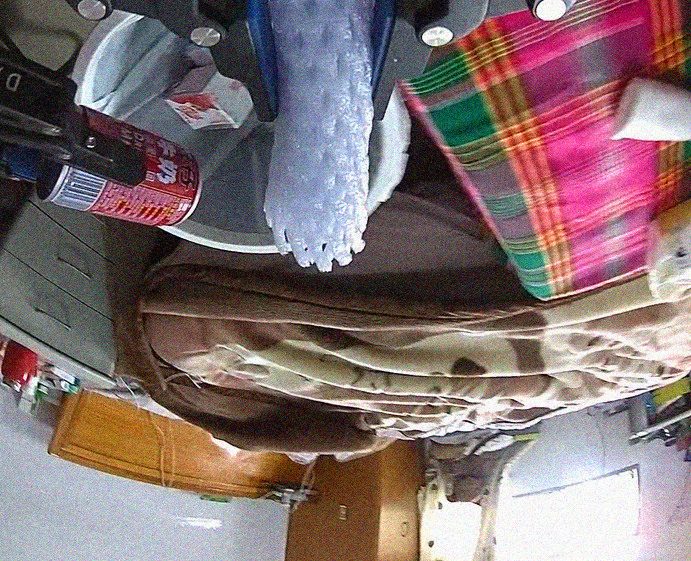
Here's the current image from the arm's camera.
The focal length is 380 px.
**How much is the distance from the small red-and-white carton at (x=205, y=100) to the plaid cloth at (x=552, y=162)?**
roughly 0.279 m

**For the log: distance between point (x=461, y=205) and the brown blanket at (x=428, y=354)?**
roughly 0.287 m

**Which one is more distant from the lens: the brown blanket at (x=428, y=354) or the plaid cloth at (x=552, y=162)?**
the brown blanket

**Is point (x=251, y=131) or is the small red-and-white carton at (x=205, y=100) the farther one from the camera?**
point (x=251, y=131)

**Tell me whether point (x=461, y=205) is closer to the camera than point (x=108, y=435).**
yes

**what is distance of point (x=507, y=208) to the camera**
roughly 0.285 m

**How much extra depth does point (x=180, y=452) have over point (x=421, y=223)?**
roughly 0.771 m

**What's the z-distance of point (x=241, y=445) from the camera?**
roughly 1.031 m

